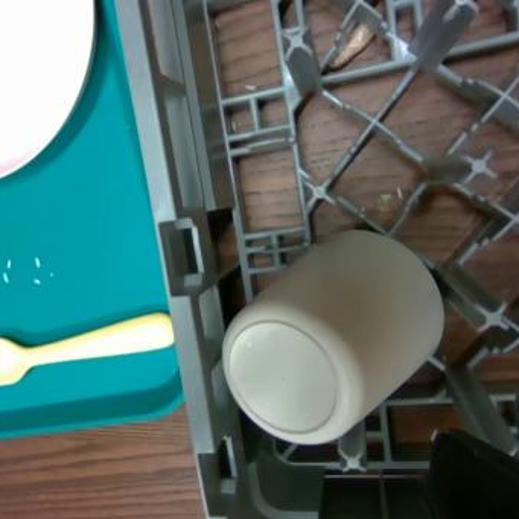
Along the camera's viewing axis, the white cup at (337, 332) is 16.3 centimetres out.
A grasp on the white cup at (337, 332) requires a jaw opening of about 5.7 centimetres.
